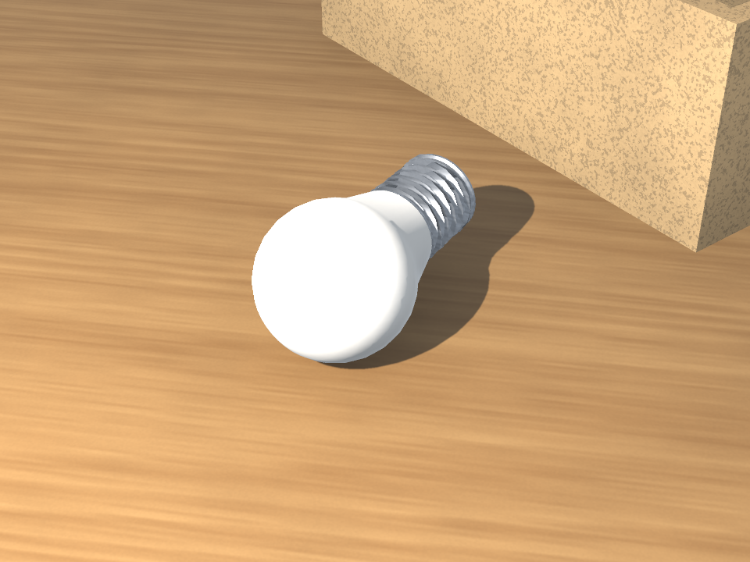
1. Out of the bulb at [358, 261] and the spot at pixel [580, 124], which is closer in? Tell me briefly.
Looks like the bulb at [358, 261].
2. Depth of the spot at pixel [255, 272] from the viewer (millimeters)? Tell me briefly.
323 mm or so.
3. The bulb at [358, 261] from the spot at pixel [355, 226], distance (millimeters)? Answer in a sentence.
My estimate is 10 mm.
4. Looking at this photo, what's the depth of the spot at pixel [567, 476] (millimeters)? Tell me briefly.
301 mm or so.
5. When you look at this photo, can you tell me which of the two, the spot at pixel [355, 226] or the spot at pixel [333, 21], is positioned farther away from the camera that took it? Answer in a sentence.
The spot at pixel [333, 21] is farther.
